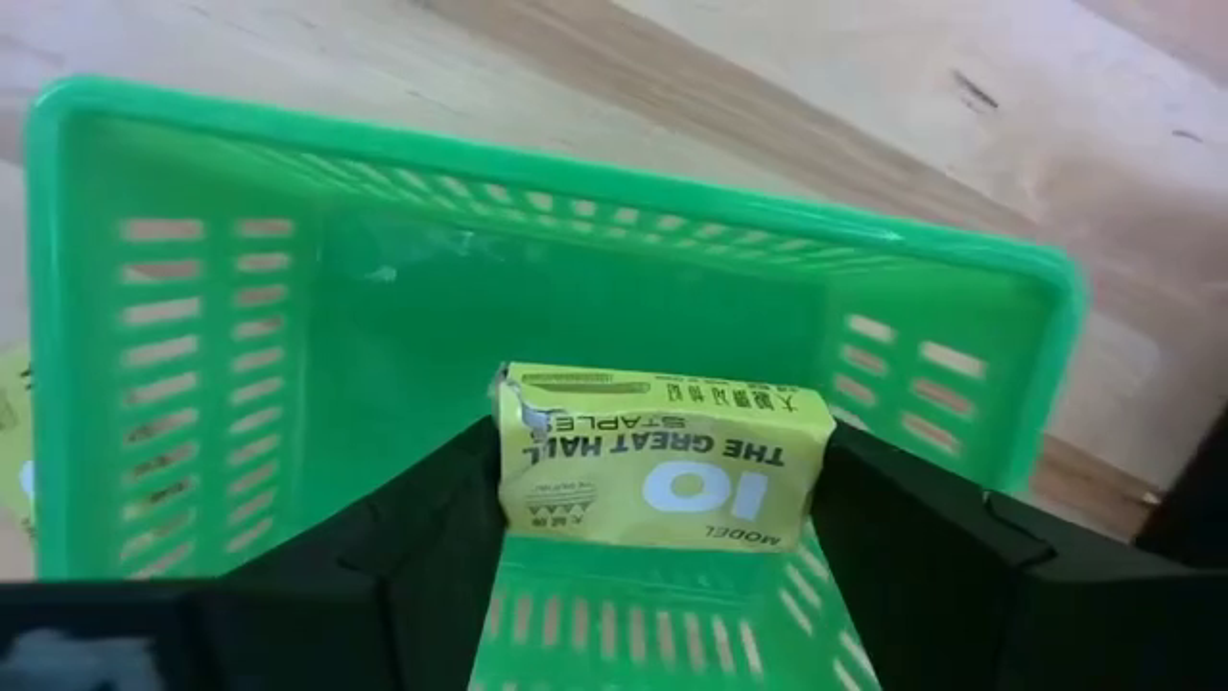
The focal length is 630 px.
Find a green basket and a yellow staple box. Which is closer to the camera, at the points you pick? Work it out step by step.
Green basket: pixel (231, 329), depth ≈ 12.6 cm
Yellow staple box: pixel (666, 461), depth ≈ 9.2 cm
Depths: 9.2 < 12.6
Answer: yellow staple box
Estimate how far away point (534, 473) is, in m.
0.091
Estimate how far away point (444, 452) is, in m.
0.088
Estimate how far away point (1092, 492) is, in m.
0.162
